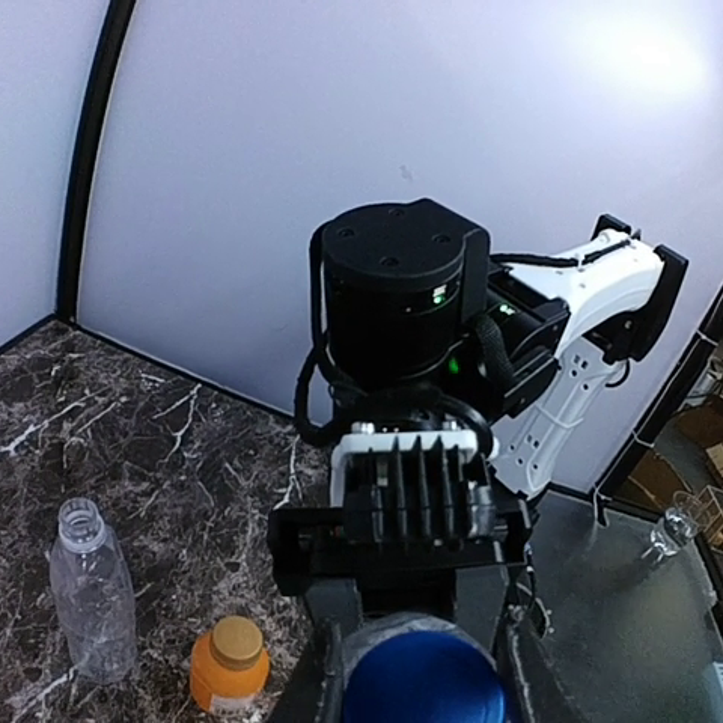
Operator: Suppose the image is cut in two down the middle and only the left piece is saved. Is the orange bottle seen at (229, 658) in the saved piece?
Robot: yes
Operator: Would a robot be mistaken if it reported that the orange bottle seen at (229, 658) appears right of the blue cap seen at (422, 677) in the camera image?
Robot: yes
